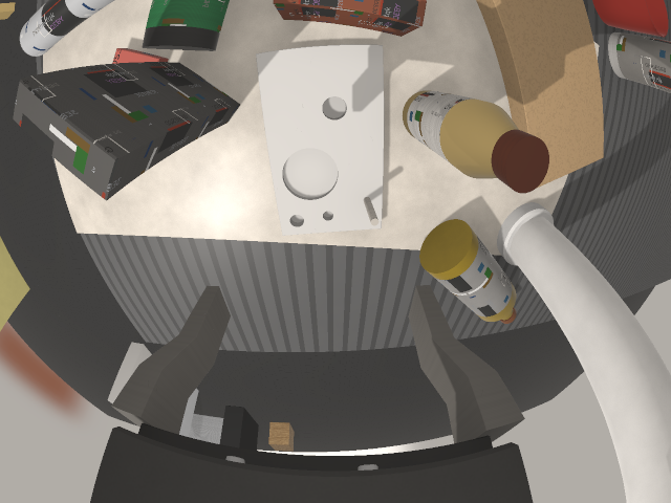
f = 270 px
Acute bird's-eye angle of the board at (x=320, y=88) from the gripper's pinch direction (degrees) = 88
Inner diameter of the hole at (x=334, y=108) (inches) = 0.8
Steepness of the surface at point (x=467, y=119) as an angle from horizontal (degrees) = 67
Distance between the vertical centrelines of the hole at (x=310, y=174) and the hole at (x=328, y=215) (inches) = 1.8
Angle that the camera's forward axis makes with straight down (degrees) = 36
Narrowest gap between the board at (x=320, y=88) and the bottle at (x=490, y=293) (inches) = 2.2
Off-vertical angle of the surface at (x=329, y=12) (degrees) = 0
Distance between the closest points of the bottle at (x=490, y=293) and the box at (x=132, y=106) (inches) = 9.3
